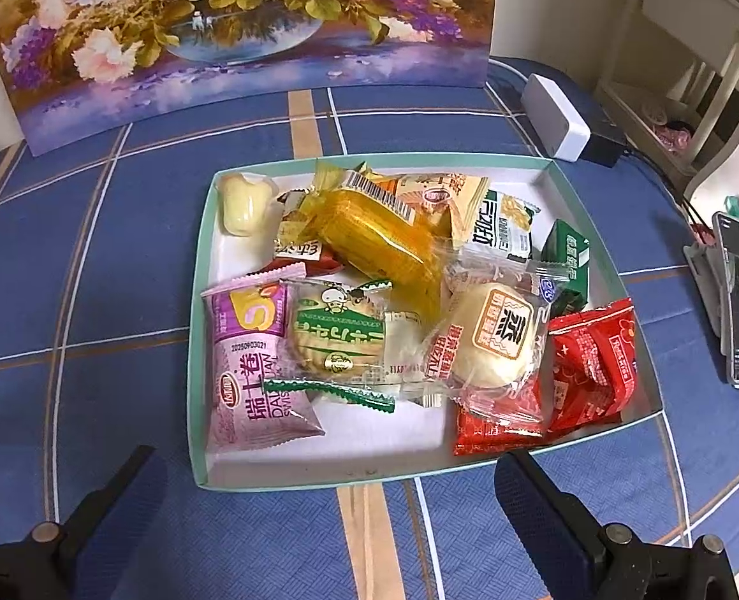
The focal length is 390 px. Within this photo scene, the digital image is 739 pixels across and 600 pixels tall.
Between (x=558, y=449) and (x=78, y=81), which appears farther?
(x=78, y=81)

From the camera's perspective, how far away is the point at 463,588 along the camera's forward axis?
0.565 feet

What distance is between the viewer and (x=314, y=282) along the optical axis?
0.735ft

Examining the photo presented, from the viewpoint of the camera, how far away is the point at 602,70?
19.43 inches

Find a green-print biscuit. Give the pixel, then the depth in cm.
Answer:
[337,340], 19.7 cm

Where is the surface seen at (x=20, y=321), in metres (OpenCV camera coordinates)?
(-0.297, 0.011, 0.238)

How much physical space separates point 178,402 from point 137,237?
154mm

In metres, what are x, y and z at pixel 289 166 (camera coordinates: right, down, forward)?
(-0.060, -0.106, 0.291)

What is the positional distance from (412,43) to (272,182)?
0.858 ft

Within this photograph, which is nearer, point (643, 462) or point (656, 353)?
point (643, 462)

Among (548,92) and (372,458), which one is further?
(548,92)

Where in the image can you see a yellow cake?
[379,236]

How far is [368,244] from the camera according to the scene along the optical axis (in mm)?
227

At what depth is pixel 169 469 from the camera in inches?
7.75

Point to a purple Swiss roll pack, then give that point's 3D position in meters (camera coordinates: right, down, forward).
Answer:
[252, 376], at (-0.060, 0.039, 0.191)

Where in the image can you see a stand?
[710, 291]

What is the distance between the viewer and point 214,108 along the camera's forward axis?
383 millimetres

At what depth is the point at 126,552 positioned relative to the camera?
2.50 inches

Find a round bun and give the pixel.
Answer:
[494,340]

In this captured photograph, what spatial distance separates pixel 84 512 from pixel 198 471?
0.414 ft

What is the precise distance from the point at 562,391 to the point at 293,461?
17.0cm

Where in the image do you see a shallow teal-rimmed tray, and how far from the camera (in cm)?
(201,459), 18.1 cm

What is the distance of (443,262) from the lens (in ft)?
0.763
